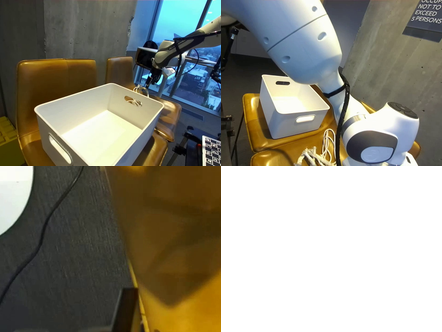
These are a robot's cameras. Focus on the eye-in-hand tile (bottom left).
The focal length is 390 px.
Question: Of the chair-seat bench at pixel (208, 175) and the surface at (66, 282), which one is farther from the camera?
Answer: The surface at (66, 282) is the farther one.

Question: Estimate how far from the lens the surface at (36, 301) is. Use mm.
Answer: Approximately 1264 millimetres.

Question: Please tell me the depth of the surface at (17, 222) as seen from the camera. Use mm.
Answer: The camera is 1150 millimetres from the surface at (17, 222).

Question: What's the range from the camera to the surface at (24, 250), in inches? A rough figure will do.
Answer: Roughly 47 inches from the viewpoint.

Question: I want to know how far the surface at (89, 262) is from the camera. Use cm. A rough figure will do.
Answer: Looks like 115 centimetres.

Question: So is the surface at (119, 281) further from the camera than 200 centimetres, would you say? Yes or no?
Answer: no

